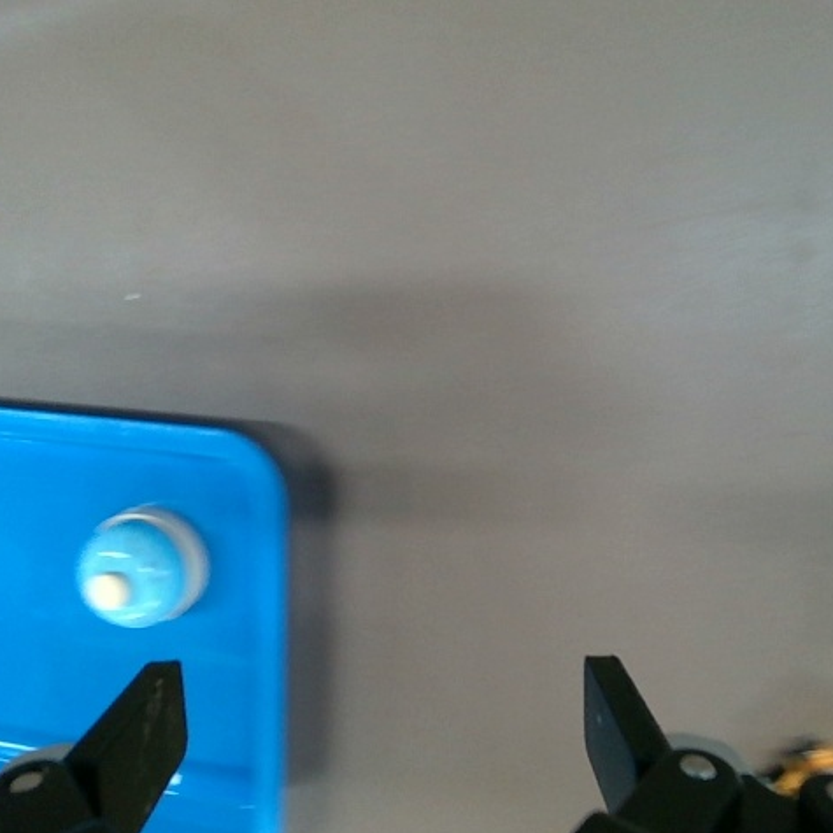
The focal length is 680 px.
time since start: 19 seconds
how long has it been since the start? 19 seconds
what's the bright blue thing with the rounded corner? it looks like a plastic tray or shallow bin.
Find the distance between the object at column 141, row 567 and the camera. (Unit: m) 0.347 metres.
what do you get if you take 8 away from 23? 23 minus 8 is 15.
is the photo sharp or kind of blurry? a bit blurry
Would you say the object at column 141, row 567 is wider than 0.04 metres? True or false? True.
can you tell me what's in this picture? a blue tray with a small light blue and white round object in it sits on a plain grey surface, with two black gripper fingers at the bottom of the view.
